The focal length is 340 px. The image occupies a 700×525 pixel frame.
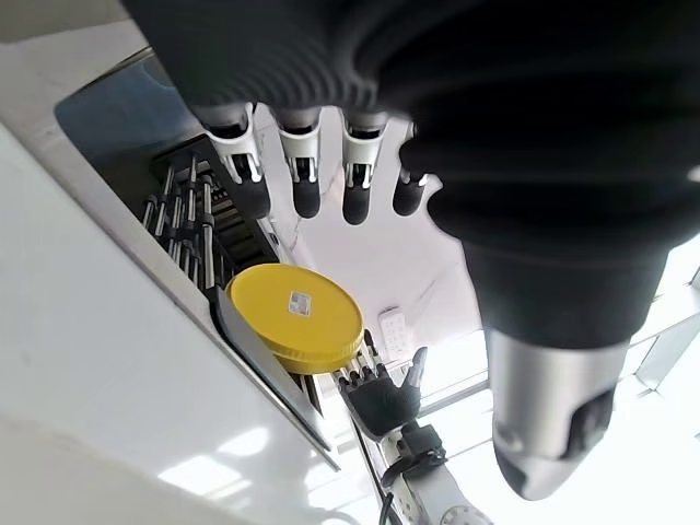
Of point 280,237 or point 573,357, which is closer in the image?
point 573,357

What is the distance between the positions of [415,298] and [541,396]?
0.933 m

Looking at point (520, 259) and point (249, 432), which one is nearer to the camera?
point (520, 259)

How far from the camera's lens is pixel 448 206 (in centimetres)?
6.4

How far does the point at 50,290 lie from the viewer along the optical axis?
0.090m

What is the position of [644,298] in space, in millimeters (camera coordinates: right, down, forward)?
(53, 3, 62)

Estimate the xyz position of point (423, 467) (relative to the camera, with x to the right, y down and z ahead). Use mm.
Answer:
(68, 185, 345)

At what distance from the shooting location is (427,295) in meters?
1.007

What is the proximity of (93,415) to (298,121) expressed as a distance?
0.387 feet

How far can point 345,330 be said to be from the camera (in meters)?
0.439

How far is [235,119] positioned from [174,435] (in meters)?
0.118

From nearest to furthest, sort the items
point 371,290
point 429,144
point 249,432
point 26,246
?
point 429,144 < point 26,246 < point 249,432 < point 371,290

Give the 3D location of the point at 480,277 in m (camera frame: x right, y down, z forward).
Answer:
(0.025, -0.001, 0.068)

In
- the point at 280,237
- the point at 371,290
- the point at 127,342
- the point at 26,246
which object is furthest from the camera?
the point at 371,290

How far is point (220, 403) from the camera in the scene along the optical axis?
0.160 metres

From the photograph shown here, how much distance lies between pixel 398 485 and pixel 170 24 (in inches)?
15.27

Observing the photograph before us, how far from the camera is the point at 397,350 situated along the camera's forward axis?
44.31 inches

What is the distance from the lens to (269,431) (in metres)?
0.206

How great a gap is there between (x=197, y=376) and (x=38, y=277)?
0.073 meters

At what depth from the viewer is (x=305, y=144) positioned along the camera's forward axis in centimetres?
14.8

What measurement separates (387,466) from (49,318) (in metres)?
0.360

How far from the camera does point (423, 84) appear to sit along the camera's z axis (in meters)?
0.055
